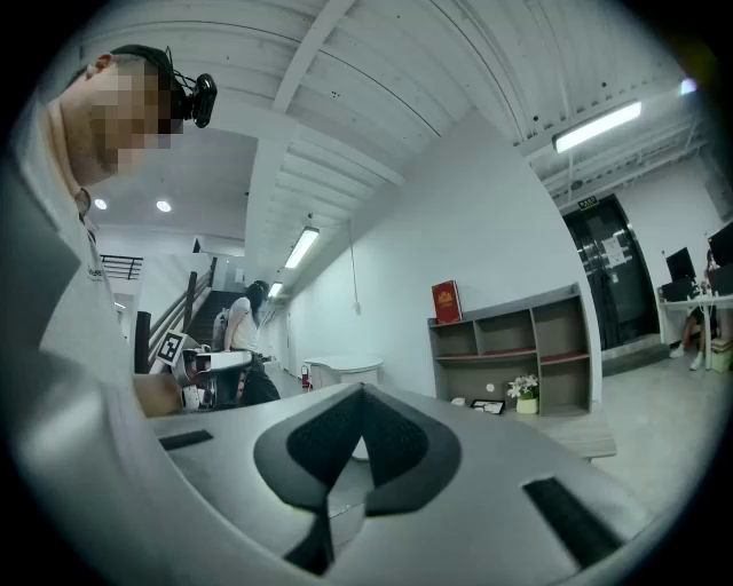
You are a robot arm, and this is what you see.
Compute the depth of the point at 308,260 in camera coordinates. 3.19m
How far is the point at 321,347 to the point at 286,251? 1.72m
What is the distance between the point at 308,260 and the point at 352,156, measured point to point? 2.27m
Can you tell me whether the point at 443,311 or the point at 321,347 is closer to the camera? The point at 443,311
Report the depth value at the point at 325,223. 2.29m
